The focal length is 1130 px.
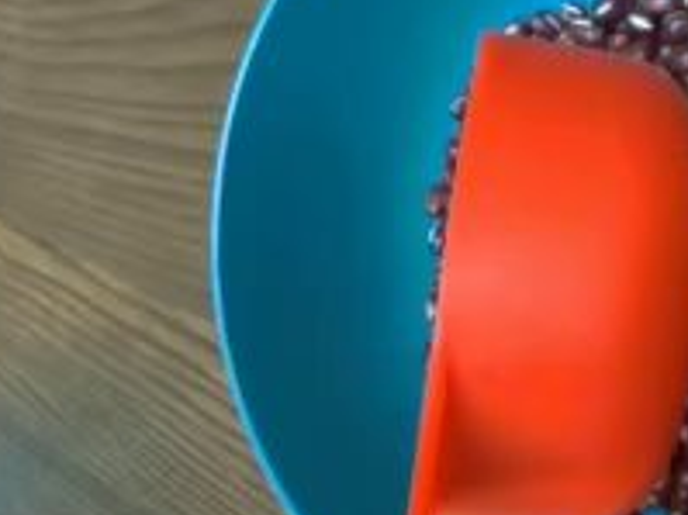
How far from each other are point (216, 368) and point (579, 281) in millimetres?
274

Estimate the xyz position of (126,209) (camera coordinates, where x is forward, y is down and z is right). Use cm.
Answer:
(41.0, -1.6, -7.6)

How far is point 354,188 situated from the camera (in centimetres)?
26.4

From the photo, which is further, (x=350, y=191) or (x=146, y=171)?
(x=146, y=171)

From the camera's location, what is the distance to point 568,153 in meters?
0.12

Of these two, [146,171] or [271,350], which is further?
[146,171]

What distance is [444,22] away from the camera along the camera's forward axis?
0.26m

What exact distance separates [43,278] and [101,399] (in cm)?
5.5

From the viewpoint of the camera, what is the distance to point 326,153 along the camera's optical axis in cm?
25.6

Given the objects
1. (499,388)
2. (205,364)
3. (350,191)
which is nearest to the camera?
(499,388)

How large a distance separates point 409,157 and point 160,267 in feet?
0.50

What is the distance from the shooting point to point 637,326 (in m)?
0.12

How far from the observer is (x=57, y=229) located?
432 millimetres

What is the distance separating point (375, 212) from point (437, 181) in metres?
0.02

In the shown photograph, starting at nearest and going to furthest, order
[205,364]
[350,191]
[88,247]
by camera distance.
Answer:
[350,191] < [205,364] < [88,247]

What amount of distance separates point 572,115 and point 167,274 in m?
0.29

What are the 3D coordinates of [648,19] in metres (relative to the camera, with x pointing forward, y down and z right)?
(0.241, -0.051, 0.066)

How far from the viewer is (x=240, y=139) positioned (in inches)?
9.51

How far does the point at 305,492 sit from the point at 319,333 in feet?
0.13

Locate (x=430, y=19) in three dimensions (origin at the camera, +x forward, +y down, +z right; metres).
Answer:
(0.254, -0.053, 0.020)

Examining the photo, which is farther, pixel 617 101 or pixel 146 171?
pixel 146 171

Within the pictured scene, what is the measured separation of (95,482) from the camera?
41.5 centimetres

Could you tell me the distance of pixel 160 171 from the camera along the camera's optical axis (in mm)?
400
